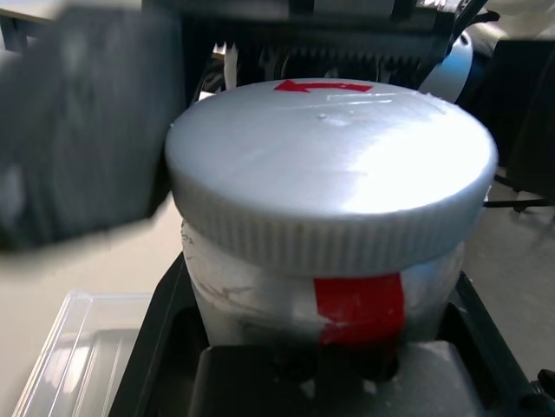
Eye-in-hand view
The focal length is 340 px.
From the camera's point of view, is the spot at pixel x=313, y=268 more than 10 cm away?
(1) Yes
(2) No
(2) No
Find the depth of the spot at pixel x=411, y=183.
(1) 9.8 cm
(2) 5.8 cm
(2) 5.8 cm
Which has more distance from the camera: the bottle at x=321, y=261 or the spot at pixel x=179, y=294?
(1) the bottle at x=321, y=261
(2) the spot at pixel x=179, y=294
(2) the spot at pixel x=179, y=294
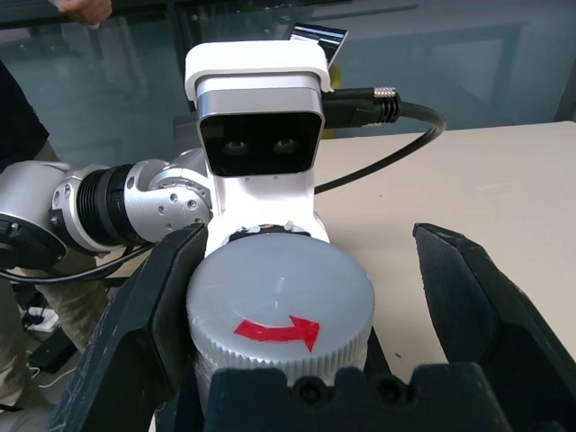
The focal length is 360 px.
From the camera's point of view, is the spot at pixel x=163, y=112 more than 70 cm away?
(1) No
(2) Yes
(2) Yes
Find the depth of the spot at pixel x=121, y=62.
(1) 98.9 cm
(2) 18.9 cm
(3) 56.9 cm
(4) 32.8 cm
(1) 98.9 cm
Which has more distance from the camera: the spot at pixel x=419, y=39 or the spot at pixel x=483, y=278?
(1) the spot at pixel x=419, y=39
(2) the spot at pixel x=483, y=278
(1) the spot at pixel x=419, y=39
